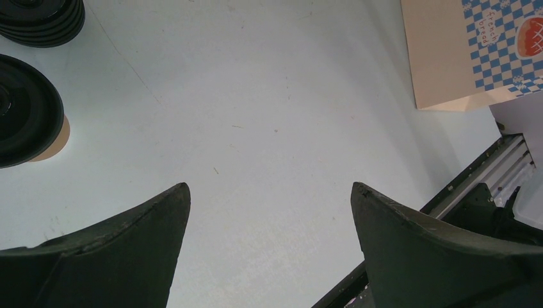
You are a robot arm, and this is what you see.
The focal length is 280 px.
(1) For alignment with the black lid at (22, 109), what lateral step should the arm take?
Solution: Left 18.6 centimeters
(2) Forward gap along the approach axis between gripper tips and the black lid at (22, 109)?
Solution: Approximately 7.6 centimeters
